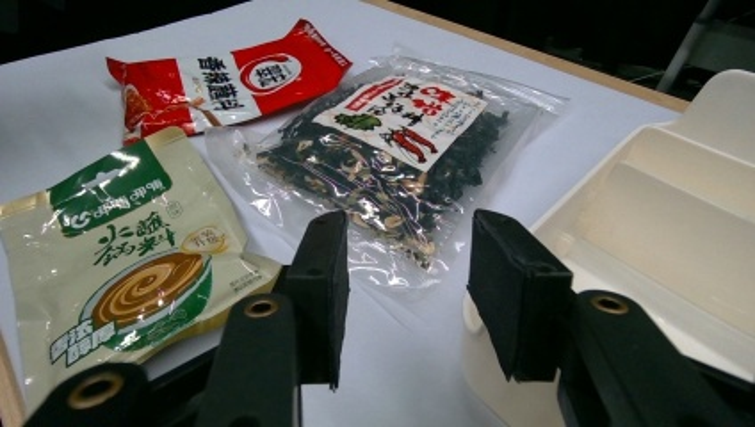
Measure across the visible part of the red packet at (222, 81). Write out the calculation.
True span ≈ 20.4 cm
Edges: (123, 101), (343, 58)
Span in the image = √((343 - 123)² + (101 - 58)²) = 224 px
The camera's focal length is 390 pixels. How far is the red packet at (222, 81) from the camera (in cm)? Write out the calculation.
Depth = focal length × true span / span in the image = 390 × 20.4 / 224 = 35.5 cm
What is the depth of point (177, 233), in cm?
24.1
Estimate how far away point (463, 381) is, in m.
0.191
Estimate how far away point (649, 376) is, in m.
0.052
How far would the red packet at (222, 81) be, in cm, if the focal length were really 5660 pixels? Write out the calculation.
Depth = focal length × true span / span in the image = 5660 × 20.4 / 224 = 515.5 cm
